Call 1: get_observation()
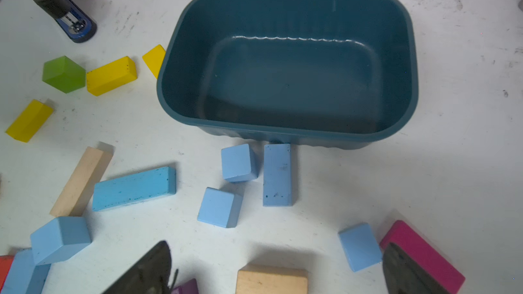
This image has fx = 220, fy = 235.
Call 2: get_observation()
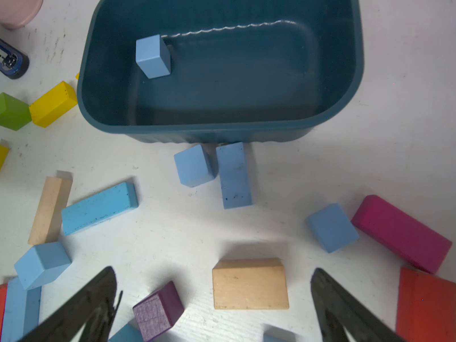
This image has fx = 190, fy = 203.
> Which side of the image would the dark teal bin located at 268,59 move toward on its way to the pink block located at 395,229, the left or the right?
Right
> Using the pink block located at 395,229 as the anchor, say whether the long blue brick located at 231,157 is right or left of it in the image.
Left
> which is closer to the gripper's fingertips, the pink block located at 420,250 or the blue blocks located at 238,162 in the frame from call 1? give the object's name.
The blue blocks
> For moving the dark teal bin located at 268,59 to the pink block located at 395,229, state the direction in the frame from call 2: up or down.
Down
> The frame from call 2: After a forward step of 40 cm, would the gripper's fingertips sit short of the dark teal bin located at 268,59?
No
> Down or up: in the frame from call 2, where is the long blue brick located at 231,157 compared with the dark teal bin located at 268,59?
Down
